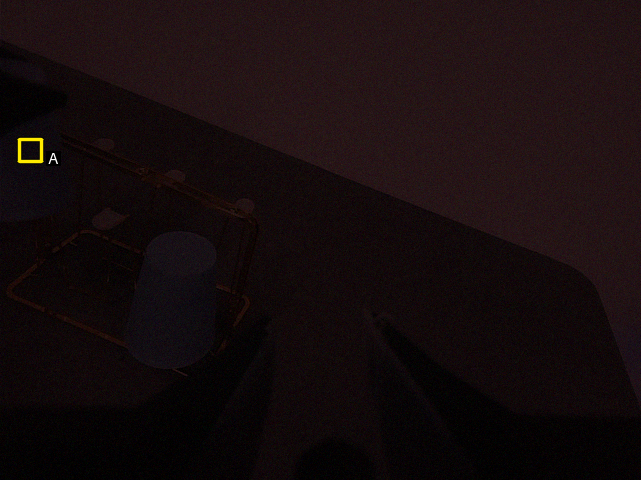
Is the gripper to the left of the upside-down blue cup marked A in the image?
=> no
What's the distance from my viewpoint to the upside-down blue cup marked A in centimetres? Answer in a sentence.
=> I'd say 25.4 centimeters.
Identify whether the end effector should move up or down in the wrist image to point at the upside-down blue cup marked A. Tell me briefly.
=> In the picture, up.
